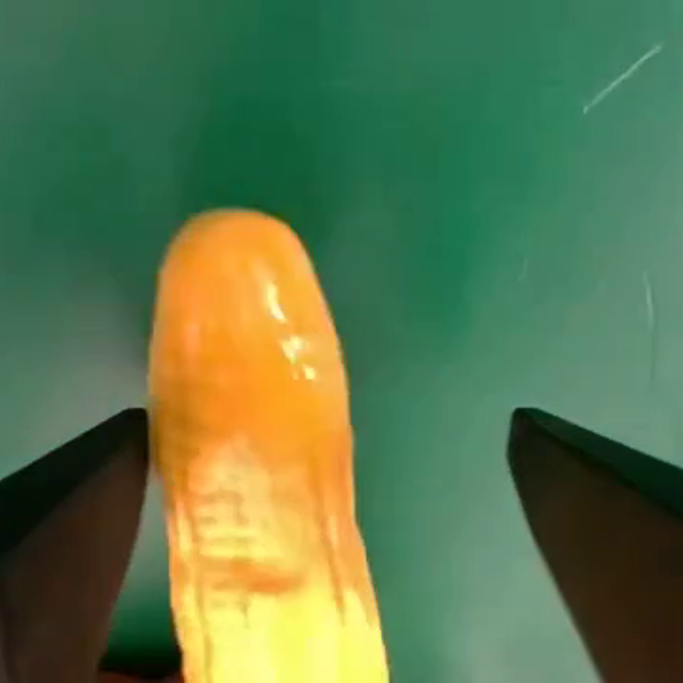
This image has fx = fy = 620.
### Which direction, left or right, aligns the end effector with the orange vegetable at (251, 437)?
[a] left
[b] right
a

